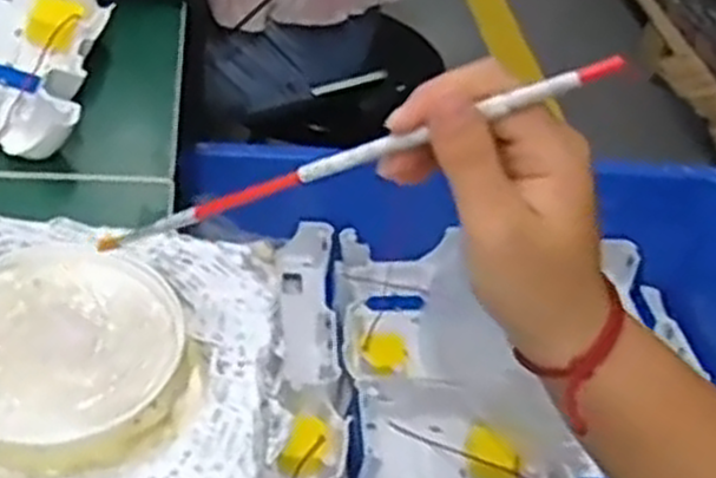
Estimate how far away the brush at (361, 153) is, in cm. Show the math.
Edge pixels: (95, 246), (627, 60)
True span across the line of sight ≈ 22.4 cm
Apparent span = sqrt((627 - 95)^2 + (246 - 60)^2) = 564 px
Focal length ≈ 920 px
Depth = focal length * true span / apparent span = 920 * 22.4 / 564 = 36.5 cm
